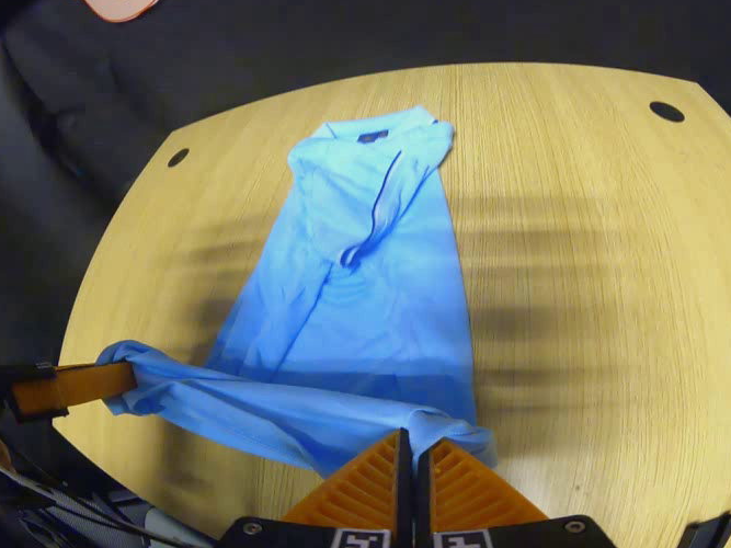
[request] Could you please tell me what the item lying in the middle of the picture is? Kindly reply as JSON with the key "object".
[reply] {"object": "blue shirt"}
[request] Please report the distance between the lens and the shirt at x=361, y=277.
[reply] roughly 30.0 centimeters
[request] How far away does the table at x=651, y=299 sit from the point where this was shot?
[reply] roughly 20.4 centimeters
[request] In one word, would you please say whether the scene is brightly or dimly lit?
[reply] Brightly
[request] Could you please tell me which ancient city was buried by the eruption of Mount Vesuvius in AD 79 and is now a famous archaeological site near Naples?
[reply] Pompeii
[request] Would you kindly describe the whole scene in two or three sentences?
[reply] A blue collared shirt lies partly folded on a light wood-grain table. An orange and black gripper reaches in from the bottom and holds the near edge of the fabric, while another orange and black gripper holds it at the left. The area behind the table is dark.
